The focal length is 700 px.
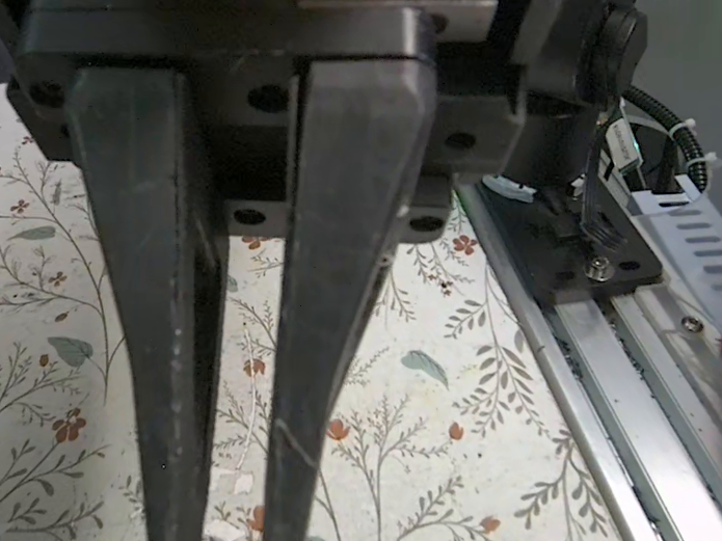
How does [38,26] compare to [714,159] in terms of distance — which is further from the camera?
[714,159]

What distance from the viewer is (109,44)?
0.362 ft

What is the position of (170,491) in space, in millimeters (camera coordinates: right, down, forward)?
(-31, 33, 112)

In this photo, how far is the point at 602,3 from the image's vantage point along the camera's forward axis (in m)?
0.366

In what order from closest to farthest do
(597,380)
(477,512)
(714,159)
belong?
(477,512), (597,380), (714,159)

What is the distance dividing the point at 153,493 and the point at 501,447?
0.893 ft

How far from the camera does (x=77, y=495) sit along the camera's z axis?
33.5 cm

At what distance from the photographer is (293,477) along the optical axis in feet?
0.362

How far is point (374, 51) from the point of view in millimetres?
112

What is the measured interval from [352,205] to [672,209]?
40.8cm

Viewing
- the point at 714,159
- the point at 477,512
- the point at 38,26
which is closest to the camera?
the point at 38,26

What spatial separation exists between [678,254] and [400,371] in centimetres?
17.8

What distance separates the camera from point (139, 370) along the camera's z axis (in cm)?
10.9

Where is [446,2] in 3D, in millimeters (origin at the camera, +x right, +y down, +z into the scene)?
(13, -43, 122)

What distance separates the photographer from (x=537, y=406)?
1.239 feet

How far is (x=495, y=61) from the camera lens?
5.41 inches

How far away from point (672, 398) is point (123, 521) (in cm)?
27.3

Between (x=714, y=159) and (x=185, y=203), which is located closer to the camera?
(x=185, y=203)

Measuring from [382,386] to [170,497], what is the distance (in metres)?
0.276

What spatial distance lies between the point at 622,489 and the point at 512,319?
0.321 feet

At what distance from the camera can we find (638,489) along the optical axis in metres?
0.359

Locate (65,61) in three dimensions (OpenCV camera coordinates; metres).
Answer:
(-0.051, -0.033, 0.111)

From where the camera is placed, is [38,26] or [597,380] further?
[597,380]
